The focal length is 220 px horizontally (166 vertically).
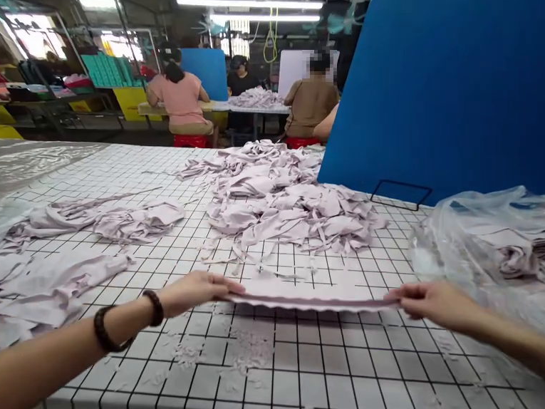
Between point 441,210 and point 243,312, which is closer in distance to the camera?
point 243,312

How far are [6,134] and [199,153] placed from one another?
1534 mm

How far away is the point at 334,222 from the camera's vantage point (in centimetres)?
60.1

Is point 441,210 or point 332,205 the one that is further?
point 332,205

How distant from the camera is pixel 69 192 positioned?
752mm

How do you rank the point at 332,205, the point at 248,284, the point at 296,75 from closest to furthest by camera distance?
the point at 248,284 < the point at 332,205 < the point at 296,75

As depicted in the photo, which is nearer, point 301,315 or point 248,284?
point 301,315

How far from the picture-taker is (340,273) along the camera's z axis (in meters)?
0.489

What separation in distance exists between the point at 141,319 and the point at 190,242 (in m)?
0.320

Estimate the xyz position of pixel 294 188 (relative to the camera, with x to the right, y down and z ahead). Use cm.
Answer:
(7.2, -6.4, 74.9)

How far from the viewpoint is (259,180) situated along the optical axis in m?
0.792

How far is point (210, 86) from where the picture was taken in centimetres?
244.2

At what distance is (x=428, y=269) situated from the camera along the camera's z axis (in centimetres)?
48.8

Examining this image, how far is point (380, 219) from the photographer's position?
27.21 inches

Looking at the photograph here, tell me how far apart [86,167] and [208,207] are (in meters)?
0.699

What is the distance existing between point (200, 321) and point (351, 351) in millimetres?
262

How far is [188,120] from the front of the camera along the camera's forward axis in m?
2.049

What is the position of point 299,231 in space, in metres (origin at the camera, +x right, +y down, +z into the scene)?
(0.071, 0.099, 0.593)

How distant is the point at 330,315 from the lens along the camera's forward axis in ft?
1.298

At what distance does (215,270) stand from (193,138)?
2.229 meters

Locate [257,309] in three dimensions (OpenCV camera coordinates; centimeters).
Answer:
(-2.7, 26.4, 39.5)

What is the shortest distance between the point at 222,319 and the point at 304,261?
23.8cm

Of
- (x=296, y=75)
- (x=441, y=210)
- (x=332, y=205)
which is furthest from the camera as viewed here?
(x=296, y=75)
